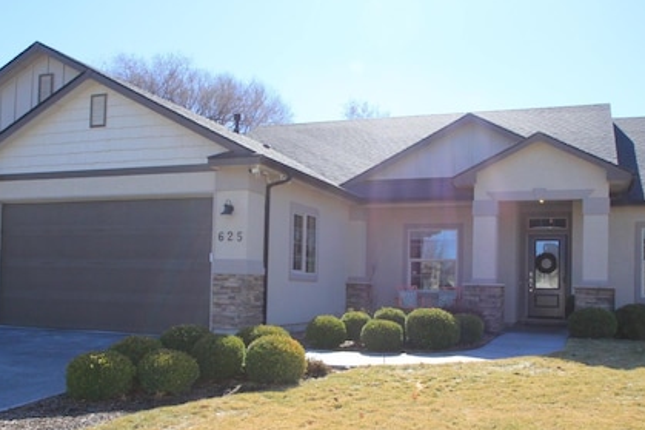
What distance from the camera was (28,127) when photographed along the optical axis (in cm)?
1387

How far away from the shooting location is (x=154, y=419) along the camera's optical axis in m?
6.20

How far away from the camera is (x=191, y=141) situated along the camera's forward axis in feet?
41.7

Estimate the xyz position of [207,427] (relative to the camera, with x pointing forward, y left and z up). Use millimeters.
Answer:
(5930, 1035, -1908)

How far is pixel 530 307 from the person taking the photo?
16.1m

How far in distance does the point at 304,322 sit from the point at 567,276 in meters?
6.57

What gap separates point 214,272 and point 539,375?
6.12 m

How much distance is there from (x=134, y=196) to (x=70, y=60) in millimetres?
4614

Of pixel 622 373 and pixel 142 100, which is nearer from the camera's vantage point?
pixel 622 373

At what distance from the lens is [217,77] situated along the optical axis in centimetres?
4065

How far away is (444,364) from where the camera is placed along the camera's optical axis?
9054 millimetres

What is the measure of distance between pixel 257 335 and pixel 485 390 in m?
3.24

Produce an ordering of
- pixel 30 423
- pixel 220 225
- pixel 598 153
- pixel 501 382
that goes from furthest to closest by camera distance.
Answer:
pixel 598 153, pixel 220 225, pixel 501 382, pixel 30 423

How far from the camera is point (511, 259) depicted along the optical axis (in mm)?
15760

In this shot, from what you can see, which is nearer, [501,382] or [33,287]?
[501,382]

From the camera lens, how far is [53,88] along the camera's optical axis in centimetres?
1592

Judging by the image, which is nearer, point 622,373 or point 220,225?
point 622,373

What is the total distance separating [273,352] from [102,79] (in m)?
7.85

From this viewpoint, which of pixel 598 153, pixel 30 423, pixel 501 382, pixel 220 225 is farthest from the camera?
pixel 598 153

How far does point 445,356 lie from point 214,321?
426 centimetres

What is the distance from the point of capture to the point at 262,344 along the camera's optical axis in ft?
26.1

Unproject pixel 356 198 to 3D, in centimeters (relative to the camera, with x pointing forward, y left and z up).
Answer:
(1584, -81, 39)

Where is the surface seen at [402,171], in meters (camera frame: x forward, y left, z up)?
(16.65, -2.00, 1.06)
